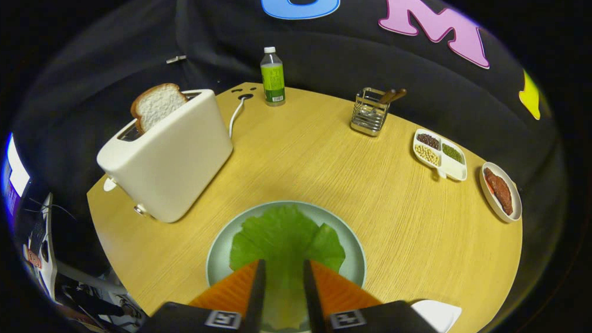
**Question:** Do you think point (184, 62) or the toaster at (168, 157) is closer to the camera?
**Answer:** the toaster at (168, 157)

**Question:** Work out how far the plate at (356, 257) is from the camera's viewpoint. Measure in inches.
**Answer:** approximately 8.1 in

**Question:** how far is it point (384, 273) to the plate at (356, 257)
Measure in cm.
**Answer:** approximately 6.1 cm

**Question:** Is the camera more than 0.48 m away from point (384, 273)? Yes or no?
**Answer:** no

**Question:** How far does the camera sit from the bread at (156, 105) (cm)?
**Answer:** approximately 21.9 cm

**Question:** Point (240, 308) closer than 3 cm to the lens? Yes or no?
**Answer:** no

